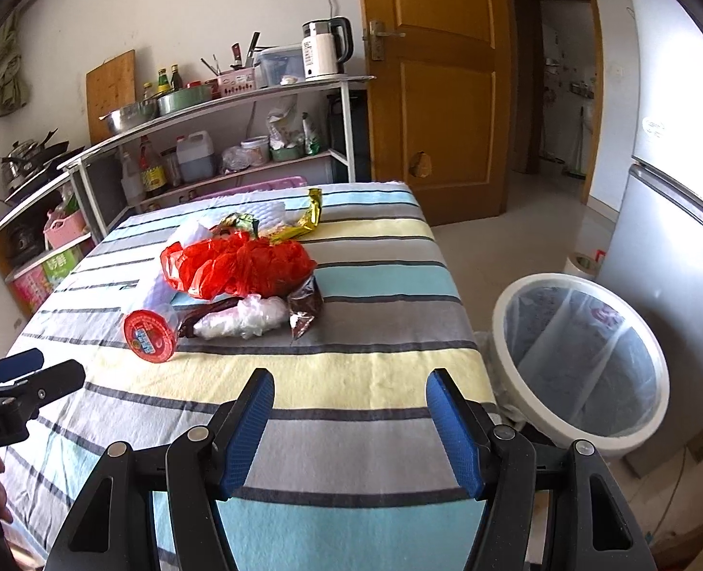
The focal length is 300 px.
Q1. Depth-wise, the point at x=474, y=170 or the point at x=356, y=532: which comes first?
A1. The point at x=356, y=532

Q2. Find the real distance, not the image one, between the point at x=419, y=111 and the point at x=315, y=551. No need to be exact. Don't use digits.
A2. One hundred thirty-three centimetres

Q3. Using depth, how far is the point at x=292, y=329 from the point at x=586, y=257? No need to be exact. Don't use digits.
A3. Ninety-seven centimetres

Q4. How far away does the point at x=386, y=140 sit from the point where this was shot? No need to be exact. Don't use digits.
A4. One hundred eleven centimetres

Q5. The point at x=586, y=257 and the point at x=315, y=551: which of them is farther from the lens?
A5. The point at x=586, y=257

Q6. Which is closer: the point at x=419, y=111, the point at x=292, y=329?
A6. The point at x=292, y=329

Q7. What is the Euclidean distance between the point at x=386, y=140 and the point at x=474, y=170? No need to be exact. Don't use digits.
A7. Fifty-one centimetres

